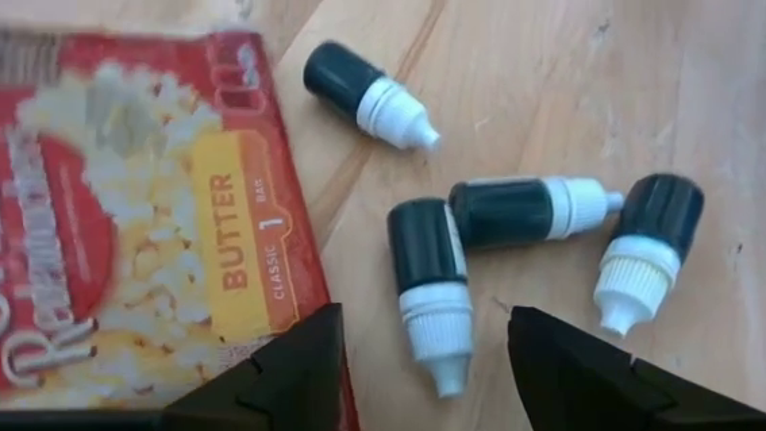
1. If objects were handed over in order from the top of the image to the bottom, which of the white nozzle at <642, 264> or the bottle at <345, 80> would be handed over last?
the white nozzle
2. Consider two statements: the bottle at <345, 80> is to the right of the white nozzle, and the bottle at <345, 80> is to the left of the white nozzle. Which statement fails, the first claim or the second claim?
the first claim
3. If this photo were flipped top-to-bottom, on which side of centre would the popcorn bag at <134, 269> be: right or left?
left
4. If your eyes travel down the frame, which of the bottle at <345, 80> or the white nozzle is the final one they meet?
the white nozzle
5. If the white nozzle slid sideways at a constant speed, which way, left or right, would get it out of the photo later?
left
